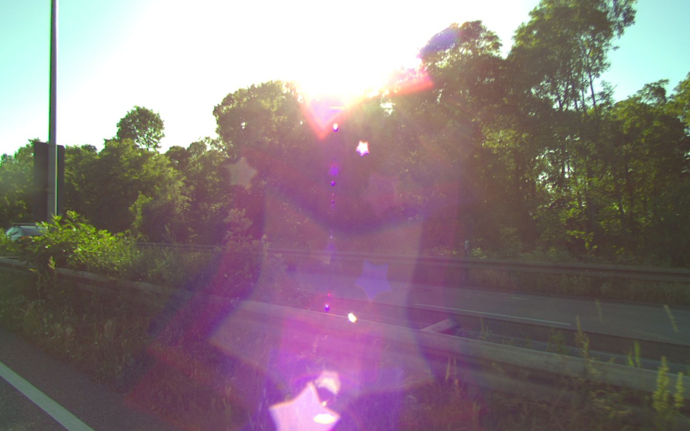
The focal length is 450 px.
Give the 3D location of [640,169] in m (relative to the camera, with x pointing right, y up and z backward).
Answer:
(36.67, 5.51, -57.92)

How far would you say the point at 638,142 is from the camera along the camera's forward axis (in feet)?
173

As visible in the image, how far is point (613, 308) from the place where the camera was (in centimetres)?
952

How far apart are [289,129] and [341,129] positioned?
458cm

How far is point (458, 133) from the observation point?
31096 mm

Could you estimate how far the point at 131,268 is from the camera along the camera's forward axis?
5.82 metres

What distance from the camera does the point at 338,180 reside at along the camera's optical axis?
19.7 metres

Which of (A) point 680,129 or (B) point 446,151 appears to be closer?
(B) point 446,151

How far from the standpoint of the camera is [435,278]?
13.6 m

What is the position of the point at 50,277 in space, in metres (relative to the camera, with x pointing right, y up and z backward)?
(-5.08, -1.03, -7.62)

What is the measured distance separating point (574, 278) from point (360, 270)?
683cm

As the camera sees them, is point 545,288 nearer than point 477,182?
Yes

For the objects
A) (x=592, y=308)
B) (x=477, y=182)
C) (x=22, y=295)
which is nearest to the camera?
(x=22, y=295)

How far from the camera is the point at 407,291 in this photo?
11.9 m

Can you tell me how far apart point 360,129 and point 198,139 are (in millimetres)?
52506

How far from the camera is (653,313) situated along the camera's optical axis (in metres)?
9.00

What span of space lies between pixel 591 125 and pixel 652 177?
38.3m

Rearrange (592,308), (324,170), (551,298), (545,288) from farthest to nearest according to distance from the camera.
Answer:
(324,170) → (545,288) → (551,298) → (592,308)

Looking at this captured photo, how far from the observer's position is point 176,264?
5519 millimetres

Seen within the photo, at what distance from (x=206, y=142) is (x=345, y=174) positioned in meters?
53.4

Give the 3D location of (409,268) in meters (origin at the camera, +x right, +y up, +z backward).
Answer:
(1.99, -1.62, -14.28)

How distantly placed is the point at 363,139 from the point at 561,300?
41.8ft

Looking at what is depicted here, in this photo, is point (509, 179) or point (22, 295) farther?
point (509, 179)
